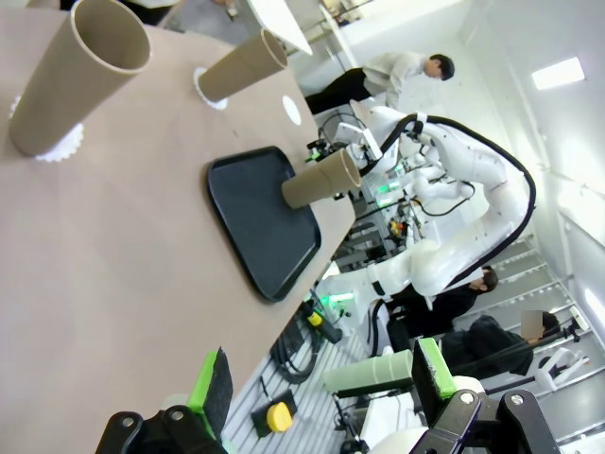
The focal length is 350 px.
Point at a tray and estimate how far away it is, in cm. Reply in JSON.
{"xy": [276, 238], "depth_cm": 66.9}
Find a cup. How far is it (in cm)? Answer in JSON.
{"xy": [335, 175], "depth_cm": 68.5}
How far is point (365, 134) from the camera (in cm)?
80.1
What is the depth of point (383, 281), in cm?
105.1
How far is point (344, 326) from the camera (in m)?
1.10
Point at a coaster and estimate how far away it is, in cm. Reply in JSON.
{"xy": [219, 104], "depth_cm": 63.9}
